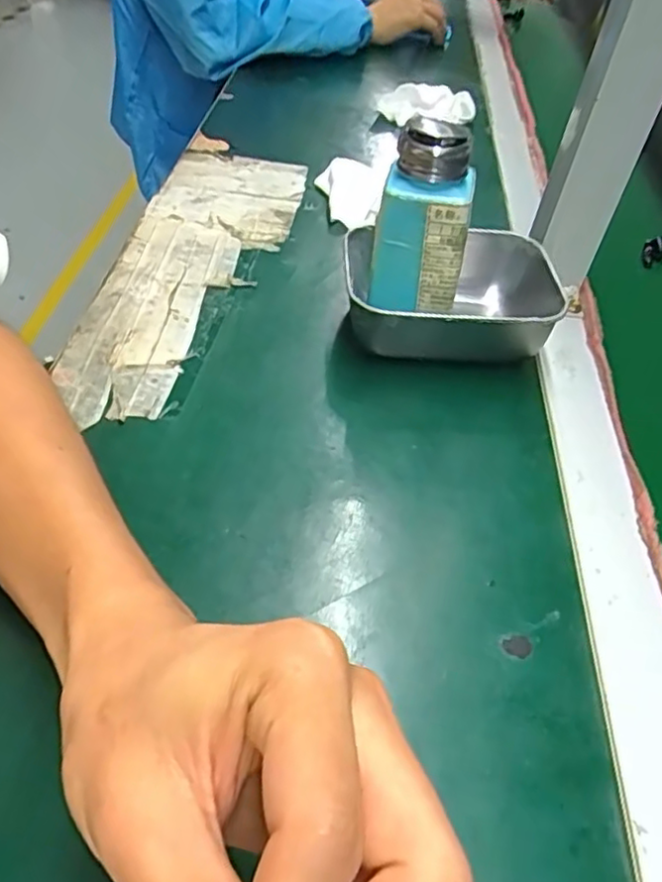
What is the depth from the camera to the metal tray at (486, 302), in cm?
42.7
